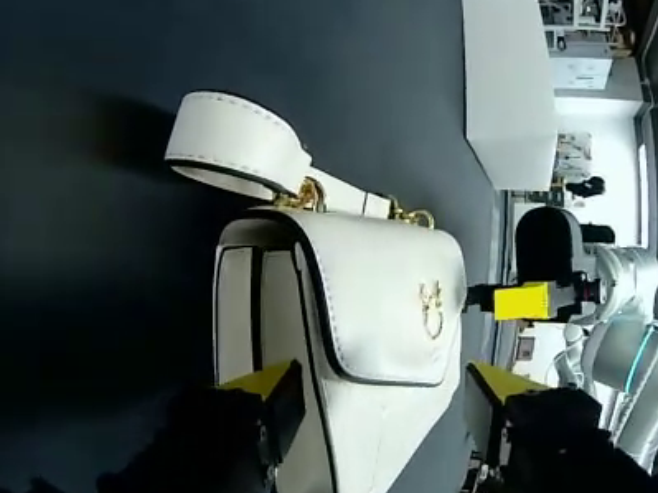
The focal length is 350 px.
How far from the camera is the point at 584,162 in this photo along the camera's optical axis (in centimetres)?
435.5

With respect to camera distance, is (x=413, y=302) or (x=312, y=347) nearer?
(x=312, y=347)

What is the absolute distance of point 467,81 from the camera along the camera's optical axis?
0.51m

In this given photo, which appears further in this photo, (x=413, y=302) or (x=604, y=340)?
(x=604, y=340)

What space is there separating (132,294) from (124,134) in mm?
55

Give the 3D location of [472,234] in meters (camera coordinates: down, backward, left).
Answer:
(-0.020, -0.576, -0.250)

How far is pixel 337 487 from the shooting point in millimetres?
111

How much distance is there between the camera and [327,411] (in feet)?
0.37

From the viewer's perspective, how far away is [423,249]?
198mm

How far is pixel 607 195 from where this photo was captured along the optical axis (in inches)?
165.89

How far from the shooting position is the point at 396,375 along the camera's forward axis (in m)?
0.15

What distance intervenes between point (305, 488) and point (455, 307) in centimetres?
16.5

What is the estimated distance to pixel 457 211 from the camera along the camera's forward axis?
18.59 inches

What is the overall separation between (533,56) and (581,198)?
5334mm

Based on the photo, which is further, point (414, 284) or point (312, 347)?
point (414, 284)

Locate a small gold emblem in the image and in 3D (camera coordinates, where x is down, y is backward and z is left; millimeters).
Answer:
(432,305), at (35, -197, -60)

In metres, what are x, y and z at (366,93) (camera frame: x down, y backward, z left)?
(-0.113, -0.239, -0.025)

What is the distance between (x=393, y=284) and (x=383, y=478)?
0.10m
